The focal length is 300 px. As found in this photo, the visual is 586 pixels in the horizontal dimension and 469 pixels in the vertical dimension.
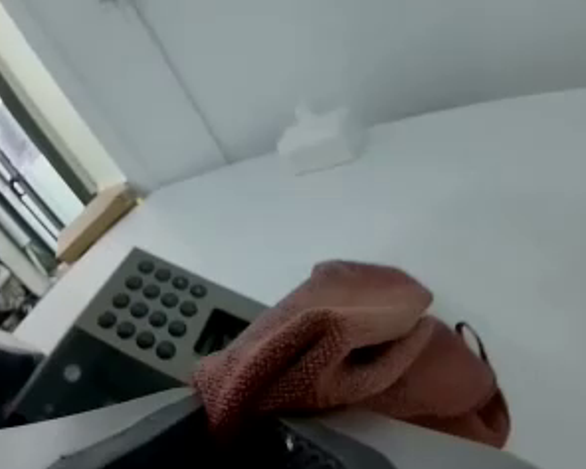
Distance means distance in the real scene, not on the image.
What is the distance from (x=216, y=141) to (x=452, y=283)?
0.598 m

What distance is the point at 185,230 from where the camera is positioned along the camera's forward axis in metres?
0.478

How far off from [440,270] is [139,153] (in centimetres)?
79.5

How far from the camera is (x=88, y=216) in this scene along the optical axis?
78.4 cm

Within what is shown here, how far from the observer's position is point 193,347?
0.465ft

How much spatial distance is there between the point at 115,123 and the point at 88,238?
0.341 metres

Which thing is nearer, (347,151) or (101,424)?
(101,424)

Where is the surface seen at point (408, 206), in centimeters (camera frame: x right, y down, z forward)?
(11.0, -2.6, 28.5)

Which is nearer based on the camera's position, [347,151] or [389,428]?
[389,428]

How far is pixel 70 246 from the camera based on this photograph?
2.278 ft

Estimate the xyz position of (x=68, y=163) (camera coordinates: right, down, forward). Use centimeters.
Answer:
(-129.2, -43.7, 140.8)

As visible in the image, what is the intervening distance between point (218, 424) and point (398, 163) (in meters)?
0.334

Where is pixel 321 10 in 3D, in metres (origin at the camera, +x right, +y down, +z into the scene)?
(0.060, -0.356, 0.424)

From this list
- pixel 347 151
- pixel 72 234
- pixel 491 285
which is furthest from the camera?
pixel 72 234

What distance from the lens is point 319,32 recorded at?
44.9 centimetres

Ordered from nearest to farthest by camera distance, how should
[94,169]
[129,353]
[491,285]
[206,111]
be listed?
[129,353]
[491,285]
[206,111]
[94,169]

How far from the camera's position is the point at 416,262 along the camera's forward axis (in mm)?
234

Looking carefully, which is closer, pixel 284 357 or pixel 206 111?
pixel 284 357

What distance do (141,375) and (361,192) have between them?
281mm

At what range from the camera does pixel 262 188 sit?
45.8 centimetres

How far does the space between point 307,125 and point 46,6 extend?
772 mm

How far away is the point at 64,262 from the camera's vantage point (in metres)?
0.697

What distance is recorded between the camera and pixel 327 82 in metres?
0.502
